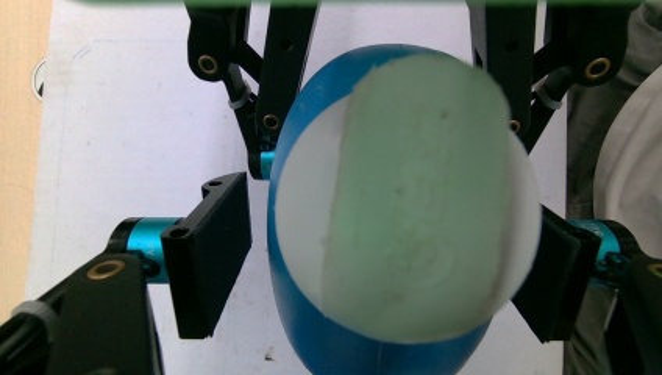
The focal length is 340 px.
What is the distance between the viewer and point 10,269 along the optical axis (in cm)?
35.1

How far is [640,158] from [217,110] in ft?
1.29

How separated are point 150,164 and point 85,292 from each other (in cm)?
29.7

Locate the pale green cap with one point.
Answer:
(422, 211)

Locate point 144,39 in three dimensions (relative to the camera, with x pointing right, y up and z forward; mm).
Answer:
(-187, 148, 337)

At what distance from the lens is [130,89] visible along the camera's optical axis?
0.34 m

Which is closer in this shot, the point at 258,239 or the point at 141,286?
the point at 141,286

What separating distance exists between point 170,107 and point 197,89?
31 millimetres

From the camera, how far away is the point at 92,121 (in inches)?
13.23

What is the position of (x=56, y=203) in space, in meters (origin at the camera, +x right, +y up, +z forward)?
(-0.273, -0.016, 0.335)

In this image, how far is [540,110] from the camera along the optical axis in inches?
4.19

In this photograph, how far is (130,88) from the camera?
33.5 centimetres

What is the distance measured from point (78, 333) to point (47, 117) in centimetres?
38.7

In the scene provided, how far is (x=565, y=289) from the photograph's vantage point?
0.07 meters

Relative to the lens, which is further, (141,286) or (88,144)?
(88,144)

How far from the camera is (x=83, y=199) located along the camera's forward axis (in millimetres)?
333

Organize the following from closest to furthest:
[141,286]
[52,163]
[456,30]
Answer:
[141,286]
[456,30]
[52,163]

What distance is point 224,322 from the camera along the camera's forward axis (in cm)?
31.6
